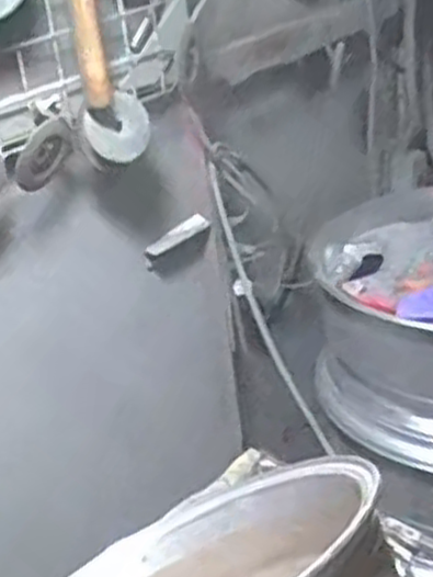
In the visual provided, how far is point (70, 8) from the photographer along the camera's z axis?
0.913m

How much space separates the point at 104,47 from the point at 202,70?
0.201 meters

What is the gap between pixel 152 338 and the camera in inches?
46.61

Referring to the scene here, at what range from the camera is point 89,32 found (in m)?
0.923

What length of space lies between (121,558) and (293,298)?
55.8 cm

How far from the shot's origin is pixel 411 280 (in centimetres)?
114.4

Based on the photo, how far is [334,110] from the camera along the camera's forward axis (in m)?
1.240

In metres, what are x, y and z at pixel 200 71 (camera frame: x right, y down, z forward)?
(-0.022, -0.283, 1.128)

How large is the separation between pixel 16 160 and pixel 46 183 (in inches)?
2.40

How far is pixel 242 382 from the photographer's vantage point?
1.253m

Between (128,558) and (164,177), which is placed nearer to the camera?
(128,558)

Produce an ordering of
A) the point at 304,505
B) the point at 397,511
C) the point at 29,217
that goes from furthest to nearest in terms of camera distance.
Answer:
the point at 397,511 > the point at 29,217 > the point at 304,505

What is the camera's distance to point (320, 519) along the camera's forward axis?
2.838ft

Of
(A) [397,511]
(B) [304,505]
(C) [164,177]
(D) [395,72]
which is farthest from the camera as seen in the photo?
(D) [395,72]

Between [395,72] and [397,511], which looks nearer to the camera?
[397,511]

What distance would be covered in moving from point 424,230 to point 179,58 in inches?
19.58

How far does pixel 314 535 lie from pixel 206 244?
0.457 m

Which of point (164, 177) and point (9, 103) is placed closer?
point (9, 103)

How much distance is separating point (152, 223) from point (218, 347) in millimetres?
217

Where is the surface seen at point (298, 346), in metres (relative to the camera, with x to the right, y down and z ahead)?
(0.131, 0.093, 1.388)

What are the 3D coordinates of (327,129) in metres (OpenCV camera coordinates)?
(0.160, -0.231, 1.267)

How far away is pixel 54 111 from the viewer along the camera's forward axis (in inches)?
36.61

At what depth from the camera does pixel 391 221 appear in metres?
1.387
